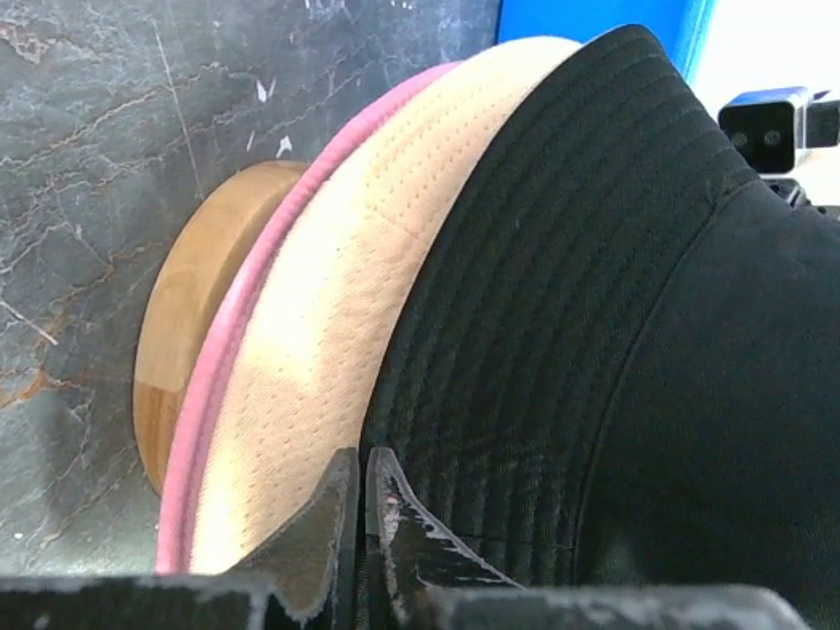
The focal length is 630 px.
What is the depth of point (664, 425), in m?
0.16
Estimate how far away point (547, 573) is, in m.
0.16
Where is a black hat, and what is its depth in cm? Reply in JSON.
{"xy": [621, 316], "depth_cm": 16.6}
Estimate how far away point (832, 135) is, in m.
0.34
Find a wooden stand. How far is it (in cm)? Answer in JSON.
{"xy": [193, 302], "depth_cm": 19.0}
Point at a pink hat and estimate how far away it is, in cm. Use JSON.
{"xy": [212, 412], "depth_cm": 14.2}
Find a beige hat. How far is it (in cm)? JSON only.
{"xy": [315, 348], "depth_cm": 14.2}
